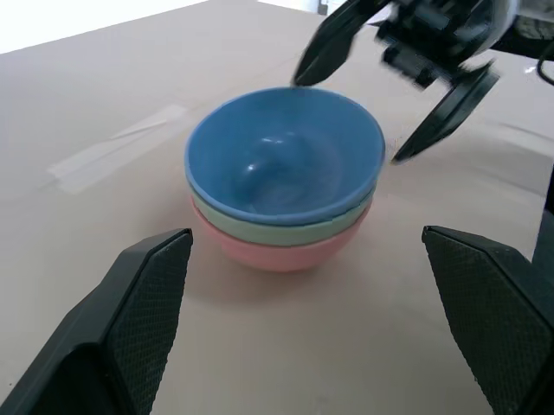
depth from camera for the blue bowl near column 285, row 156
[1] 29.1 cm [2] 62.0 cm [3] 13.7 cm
[1] 29.1 cm
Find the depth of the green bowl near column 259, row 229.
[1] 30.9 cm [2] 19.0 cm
[2] 19.0 cm
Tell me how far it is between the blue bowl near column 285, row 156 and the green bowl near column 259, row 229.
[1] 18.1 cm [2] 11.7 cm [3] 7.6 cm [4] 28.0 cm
[2] 11.7 cm
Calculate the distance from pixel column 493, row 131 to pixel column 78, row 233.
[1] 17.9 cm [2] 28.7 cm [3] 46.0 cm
[3] 46.0 cm
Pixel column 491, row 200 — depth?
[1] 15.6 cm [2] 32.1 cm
[2] 32.1 cm
